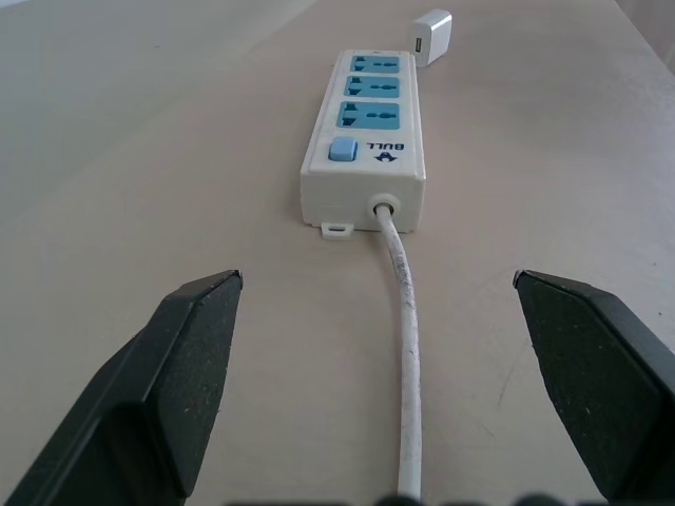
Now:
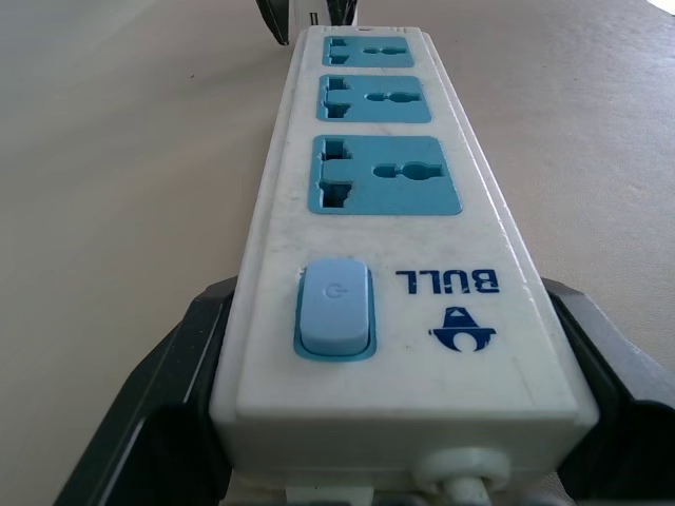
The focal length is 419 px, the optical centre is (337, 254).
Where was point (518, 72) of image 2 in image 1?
[537, 98]
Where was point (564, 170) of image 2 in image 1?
[534, 154]
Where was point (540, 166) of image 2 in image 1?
[520, 150]
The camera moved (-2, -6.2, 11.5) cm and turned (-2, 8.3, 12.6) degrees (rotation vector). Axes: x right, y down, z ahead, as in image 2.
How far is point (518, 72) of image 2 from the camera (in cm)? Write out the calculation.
In image 1: (537, 98)
Lens distortion: small
With the camera's turn undone = (537, 98) rotated by (2, -8.3, -12.6) degrees = (432, 57)
Disparity in x = 432 - 518 = -86 px
Pixels from centre = 432 - 337 = 95 px
Depth = (focal length * move right - pixels from centre * move ahead) / disparity = (419 * (-2) - 95 * 11.5) / (-86) = (-838 - 1092.5) / (-86) = -1930.5 / (-86) = 22.4 cm
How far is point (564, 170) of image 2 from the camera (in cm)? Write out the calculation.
In image 1: (534, 154)
Lens distortion: small
With the camera's turn undone = (534, 154) rotated by (2, -8.3, -12.6) degrees = (440, 111)
Disparity in x = 440 - 564 = -124 px
Pixels from centre = 440 - 337 = 103 px
Depth = (focal length * move right - pixels from centre * move ahead) / disparity = (419 * (-2) - 103 * 11.5) / (-124) = (-838 - 1184.5) / (-124) = -2022.5 / (-124) = 16.3 cm
